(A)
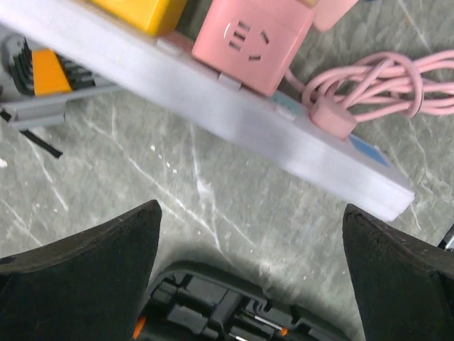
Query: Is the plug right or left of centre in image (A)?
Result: right
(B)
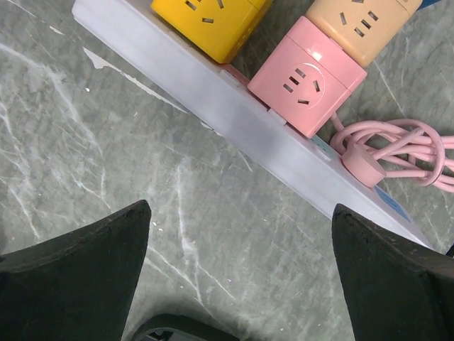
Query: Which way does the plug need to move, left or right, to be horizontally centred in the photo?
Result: left
